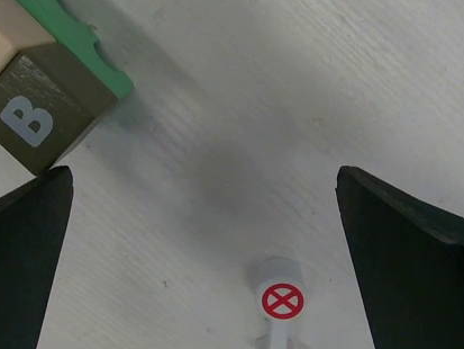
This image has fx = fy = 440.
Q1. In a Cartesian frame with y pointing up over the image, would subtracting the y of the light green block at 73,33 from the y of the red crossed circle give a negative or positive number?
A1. negative

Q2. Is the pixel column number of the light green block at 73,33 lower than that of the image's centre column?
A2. yes

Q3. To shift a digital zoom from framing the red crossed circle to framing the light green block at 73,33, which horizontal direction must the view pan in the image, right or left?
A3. left

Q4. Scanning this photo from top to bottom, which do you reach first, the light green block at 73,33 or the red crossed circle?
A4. the light green block

